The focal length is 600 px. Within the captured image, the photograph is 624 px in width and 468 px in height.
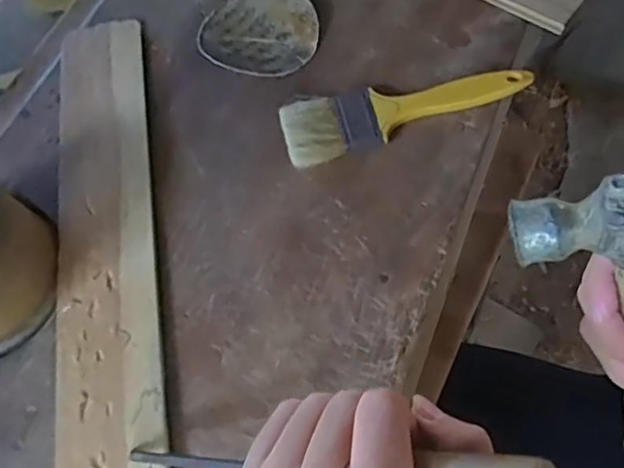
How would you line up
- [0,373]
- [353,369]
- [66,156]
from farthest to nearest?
[66,156], [0,373], [353,369]

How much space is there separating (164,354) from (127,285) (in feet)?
0.173

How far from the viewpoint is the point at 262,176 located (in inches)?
16.75

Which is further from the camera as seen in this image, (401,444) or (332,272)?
(332,272)

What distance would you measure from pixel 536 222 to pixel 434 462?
0.337 ft

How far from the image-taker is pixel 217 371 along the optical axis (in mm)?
371

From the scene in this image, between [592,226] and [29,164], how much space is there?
0.388m

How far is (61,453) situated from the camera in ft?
1.185

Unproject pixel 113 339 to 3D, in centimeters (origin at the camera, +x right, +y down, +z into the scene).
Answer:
(-11.9, 6.4, 38.2)

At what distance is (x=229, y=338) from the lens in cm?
37.9

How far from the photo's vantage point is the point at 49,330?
1.306ft

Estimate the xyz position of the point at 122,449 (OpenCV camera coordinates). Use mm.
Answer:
(-105, 122, 355)

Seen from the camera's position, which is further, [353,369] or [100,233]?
[100,233]

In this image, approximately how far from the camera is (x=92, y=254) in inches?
16.15

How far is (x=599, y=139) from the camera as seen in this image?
3.794ft

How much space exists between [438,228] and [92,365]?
0.746 feet

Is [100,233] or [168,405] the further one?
[100,233]

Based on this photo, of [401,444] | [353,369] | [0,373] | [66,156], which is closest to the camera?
[401,444]

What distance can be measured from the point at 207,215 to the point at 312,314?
104mm

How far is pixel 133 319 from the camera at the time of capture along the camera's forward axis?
0.388 m

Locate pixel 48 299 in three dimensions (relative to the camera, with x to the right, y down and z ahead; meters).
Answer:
(-0.166, 0.042, 0.406)

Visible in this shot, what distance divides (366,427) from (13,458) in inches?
9.80

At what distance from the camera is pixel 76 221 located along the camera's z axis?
423mm
